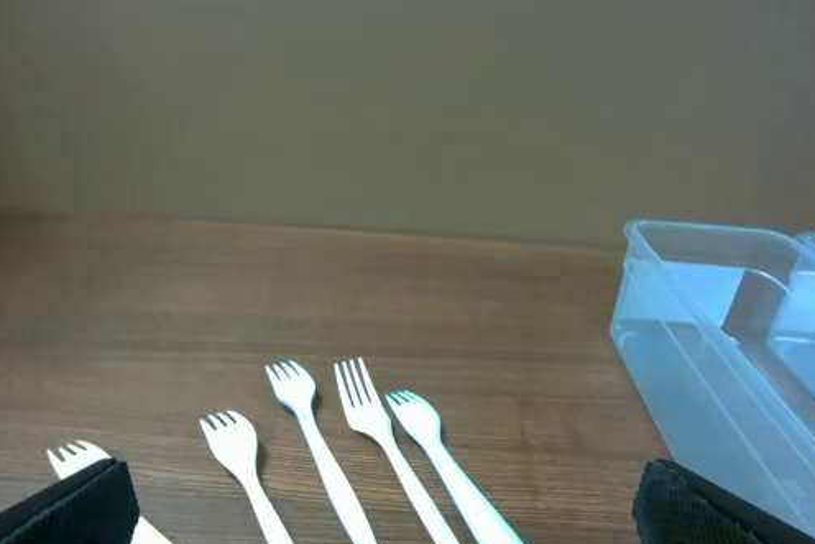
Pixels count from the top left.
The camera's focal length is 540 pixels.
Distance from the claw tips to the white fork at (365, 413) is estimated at 10.3 inches.
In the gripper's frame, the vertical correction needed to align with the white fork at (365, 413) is 6.0 inches down.
